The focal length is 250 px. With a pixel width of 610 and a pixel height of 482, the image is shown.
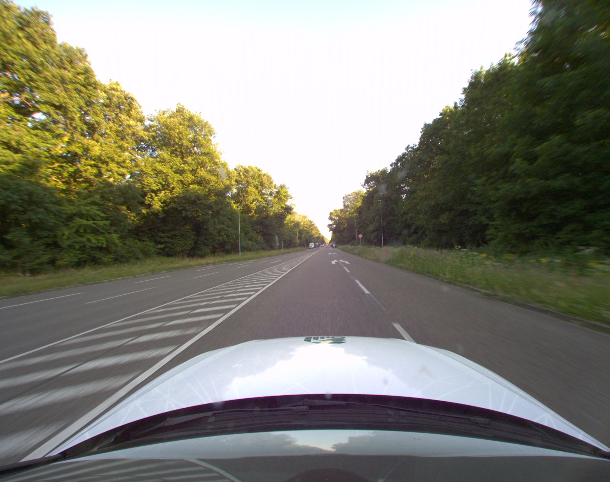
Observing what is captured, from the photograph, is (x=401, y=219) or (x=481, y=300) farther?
(x=401, y=219)

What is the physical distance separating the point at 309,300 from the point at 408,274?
23.7 feet

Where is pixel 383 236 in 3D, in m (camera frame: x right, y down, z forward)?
(14.33, -0.86, 44.80)

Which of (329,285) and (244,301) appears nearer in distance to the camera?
(244,301)

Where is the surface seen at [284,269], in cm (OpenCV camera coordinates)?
(-129, 186, 1685)

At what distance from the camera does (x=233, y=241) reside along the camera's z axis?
43.8m

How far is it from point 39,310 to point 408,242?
102 ft

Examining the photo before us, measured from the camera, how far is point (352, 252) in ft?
137

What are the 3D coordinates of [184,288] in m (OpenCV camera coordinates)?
(-5.23, 2.02, 11.40)

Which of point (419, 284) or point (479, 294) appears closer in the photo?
point (479, 294)

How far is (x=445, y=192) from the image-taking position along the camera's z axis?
65.1ft

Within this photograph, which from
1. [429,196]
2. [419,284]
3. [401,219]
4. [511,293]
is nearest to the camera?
[511,293]

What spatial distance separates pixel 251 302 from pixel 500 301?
674cm

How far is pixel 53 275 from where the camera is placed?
63.9 feet

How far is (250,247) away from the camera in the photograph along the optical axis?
51.9 m

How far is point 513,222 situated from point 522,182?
2862 millimetres

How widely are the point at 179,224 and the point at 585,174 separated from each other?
36.5 m

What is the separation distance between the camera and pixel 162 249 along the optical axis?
109 ft

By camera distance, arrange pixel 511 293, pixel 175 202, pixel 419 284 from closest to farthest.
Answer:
pixel 511 293, pixel 419 284, pixel 175 202

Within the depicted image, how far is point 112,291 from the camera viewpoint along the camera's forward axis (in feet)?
41.0

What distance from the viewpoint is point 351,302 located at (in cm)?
670

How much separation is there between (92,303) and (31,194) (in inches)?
579

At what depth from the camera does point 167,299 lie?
8.82 metres
